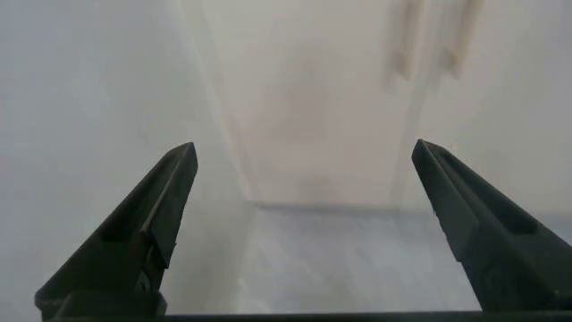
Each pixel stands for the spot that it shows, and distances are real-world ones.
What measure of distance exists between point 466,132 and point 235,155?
50.5 centimetres

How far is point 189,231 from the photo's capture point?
1.823 ft

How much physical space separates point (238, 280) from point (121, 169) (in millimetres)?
554

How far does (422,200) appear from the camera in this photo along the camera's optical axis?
74.8cm

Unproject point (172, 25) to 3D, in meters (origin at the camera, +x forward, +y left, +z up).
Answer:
(0.420, 0.162, 0.203)

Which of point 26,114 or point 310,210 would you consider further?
point 310,210

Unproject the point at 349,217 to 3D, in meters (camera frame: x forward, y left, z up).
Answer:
(0.934, -0.209, -0.168)

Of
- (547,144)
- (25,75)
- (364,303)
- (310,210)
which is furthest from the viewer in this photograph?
(310,210)

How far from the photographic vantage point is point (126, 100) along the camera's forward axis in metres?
0.362

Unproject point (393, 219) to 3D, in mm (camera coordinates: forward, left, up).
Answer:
(908, -340, -169)

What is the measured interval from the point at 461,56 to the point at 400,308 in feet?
2.024

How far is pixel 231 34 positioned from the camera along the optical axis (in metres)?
0.509

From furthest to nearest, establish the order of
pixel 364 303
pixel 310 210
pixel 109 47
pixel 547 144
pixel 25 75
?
pixel 310 210 > pixel 364 303 > pixel 547 144 > pixel 109 47 > pixel 25 75

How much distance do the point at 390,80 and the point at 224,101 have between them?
313 mm

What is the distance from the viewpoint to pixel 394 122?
0.585m

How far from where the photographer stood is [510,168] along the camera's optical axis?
62.8cm

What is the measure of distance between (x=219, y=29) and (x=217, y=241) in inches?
17.71

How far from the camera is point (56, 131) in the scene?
29.1 centimetres

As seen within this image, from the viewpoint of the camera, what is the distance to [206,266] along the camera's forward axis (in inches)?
24.97

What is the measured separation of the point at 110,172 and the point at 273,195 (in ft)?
1.677

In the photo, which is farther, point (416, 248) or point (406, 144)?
point (416, 248)

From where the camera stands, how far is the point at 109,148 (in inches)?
13.67

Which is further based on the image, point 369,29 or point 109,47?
point 369,29
